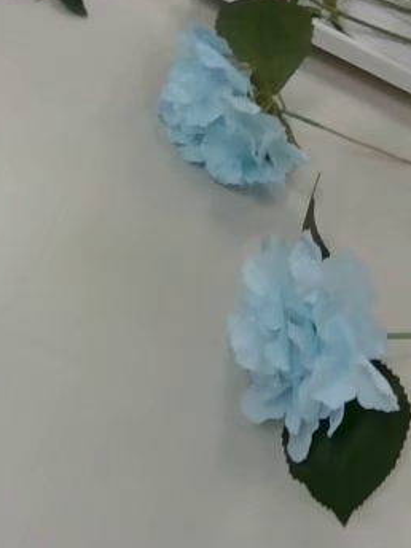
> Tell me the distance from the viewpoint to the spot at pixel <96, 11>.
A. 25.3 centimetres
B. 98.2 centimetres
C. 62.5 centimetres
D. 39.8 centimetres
C. 62.5 centimetres
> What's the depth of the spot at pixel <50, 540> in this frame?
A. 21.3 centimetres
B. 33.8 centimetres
B. 33.8 centimetres
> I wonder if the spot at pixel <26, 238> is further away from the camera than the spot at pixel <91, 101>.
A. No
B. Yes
A. No
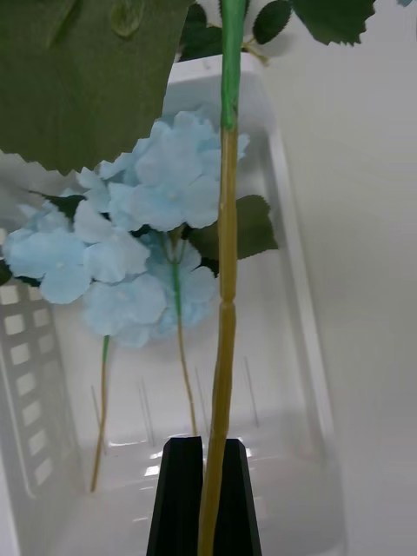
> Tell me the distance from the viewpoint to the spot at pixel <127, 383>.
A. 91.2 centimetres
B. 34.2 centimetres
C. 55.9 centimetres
B. 34.2 centimetres
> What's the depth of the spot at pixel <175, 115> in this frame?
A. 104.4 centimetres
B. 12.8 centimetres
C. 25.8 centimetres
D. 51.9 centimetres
C. 25.8 centimetres
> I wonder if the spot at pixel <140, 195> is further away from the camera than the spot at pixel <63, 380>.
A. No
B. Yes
A. No
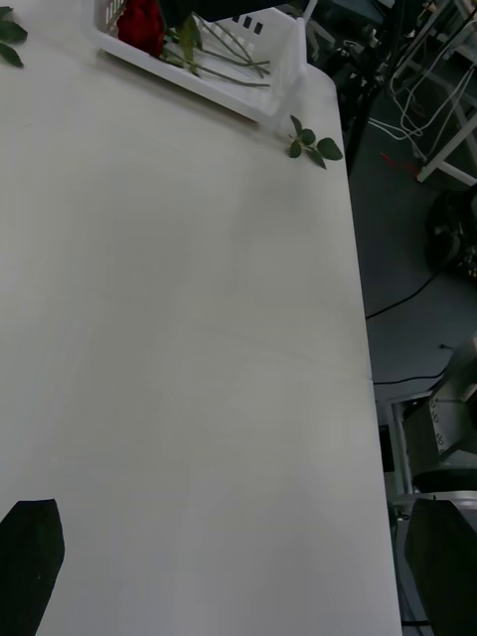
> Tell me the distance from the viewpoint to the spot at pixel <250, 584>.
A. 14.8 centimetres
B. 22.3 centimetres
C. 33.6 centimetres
C. 33.6 centimetres
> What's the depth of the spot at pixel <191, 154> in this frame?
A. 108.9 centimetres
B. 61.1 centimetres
B. 61.1 centimetres
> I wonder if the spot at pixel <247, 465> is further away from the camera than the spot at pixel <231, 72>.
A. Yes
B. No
B. No
